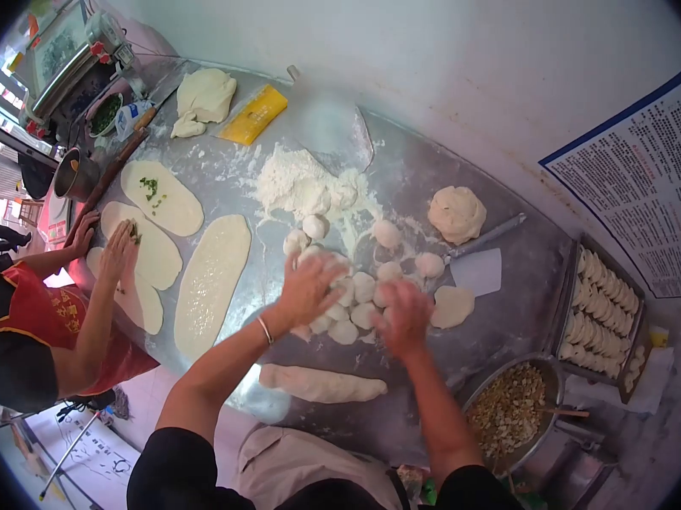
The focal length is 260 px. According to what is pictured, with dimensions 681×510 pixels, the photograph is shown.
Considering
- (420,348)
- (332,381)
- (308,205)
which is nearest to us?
(420,348)

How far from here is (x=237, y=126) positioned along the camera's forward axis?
20.72 inches

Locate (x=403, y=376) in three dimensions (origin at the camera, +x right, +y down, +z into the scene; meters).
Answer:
(0.136, 0.269, 0.526)

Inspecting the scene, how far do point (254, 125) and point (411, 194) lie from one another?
393 millimetres

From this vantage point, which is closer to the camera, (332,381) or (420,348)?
(420,348)

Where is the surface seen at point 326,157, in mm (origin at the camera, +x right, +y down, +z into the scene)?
(-31, -213, 547)

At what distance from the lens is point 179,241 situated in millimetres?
510

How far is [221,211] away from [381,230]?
1.145ft

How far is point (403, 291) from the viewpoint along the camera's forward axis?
0.481 m

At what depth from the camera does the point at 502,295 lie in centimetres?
56.7

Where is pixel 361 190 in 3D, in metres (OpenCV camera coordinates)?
(0.045, -0.139, 0.556)

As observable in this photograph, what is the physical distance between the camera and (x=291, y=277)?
47.6 centimetres

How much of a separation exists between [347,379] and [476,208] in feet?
1.504

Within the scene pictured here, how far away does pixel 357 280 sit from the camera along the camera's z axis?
52.0 cm

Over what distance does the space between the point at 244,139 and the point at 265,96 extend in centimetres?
13.0

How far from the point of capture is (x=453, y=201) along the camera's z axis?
51.2 centimetres

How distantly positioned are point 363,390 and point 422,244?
33.9 centimetres

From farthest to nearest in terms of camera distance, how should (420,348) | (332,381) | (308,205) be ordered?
(308,205) > (332,381) > (420,348)

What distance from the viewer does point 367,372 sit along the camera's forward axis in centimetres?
52.5

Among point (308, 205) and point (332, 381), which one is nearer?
point (332, 381)

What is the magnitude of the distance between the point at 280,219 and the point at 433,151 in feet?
1.284

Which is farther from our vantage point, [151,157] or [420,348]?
[151,157]

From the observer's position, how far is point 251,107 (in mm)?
535
